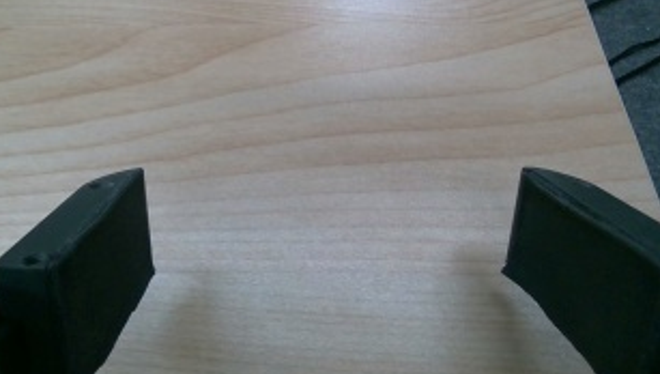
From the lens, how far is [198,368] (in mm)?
103

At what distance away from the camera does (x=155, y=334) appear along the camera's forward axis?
106 millimetres

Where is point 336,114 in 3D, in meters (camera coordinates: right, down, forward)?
(0.002, -0.021, 0.135)

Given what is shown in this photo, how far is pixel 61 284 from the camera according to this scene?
59 millimetres

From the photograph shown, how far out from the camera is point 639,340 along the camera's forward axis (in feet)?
0.225

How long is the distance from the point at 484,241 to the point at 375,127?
0.042 m

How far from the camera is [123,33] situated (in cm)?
15.1

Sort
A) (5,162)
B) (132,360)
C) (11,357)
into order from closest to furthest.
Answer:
(11,357) → (132,360) → (5,162)

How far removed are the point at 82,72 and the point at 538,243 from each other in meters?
0.138

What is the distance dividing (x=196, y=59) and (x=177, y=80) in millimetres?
10

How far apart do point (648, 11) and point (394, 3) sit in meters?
1.198

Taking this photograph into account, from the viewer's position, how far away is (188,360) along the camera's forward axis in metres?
0.104

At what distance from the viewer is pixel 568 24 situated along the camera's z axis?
150 millimetres

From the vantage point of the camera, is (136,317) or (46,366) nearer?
(46,366)

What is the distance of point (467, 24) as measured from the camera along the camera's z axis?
151mm

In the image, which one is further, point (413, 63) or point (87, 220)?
point (413, 63)

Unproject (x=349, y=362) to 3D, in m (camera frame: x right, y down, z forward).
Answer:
(0.004, 0.038, 0.105)

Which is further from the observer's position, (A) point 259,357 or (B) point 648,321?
(A) point 259,357

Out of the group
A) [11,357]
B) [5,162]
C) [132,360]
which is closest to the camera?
[11,357]

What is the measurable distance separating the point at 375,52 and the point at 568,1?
6.7 centimetres

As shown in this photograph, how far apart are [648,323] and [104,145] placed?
0.422 feet

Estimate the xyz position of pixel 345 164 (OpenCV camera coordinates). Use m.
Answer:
(0.004, -0.006, 0.127)

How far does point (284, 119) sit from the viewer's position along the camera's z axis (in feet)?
0.440
